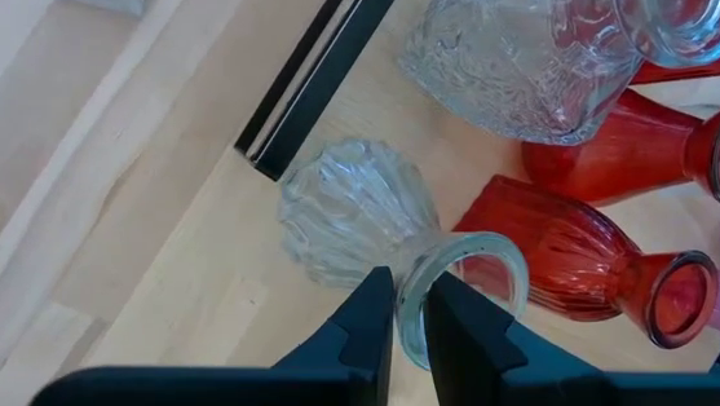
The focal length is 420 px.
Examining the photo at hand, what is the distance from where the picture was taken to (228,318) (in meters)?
0.35

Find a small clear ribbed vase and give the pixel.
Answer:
[352,215]

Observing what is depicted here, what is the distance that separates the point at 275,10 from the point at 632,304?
0.30 metres

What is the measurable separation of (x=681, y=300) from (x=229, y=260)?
0.30 m

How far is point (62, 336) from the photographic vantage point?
1.021ft

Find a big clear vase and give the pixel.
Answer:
(531,51)

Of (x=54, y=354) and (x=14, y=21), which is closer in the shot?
(x=14, y=21)

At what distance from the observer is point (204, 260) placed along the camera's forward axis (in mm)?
336

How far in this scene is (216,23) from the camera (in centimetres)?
31.4

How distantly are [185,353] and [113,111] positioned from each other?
196 millimetres

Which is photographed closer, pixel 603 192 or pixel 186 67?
pixel 603 192

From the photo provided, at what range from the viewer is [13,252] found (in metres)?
0.29

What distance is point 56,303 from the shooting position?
30.7 centimetres

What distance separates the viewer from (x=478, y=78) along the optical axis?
0.14m

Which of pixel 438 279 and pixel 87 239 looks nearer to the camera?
pixel 438 279

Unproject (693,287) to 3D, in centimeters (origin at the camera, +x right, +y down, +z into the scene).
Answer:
(12.1, 3.1, 14.8)

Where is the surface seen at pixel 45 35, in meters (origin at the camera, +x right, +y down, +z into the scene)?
(-0.210, -0.112, 0.282)

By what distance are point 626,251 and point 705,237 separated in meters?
0.21

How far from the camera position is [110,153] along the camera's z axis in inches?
11.98
